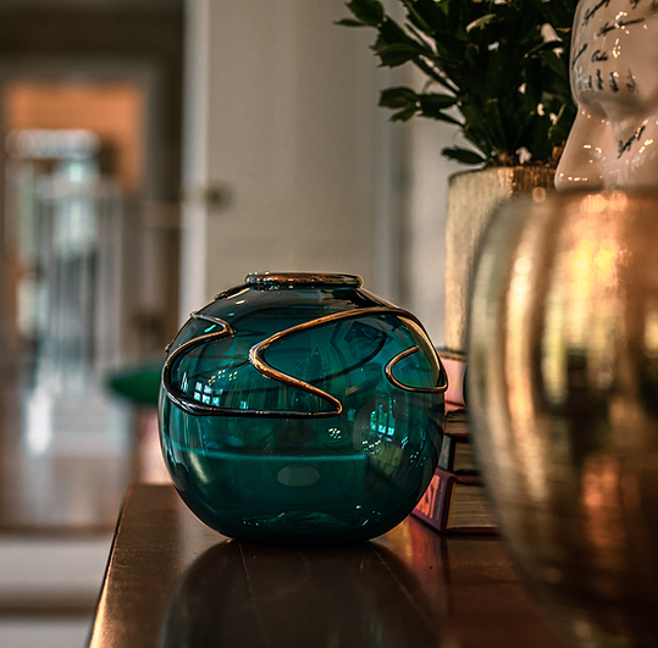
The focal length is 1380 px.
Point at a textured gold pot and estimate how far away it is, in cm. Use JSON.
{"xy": [471, 225], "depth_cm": 108.5}
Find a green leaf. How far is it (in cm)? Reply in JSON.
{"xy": [464, 155], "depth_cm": 114.5}
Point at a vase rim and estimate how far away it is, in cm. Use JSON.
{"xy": [302, 278], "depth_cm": 93.2}
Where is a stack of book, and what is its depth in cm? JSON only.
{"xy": [455, 469], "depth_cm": 98.3}
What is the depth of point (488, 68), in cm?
105.1
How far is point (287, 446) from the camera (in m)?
0.869
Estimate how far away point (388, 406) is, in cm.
88.2
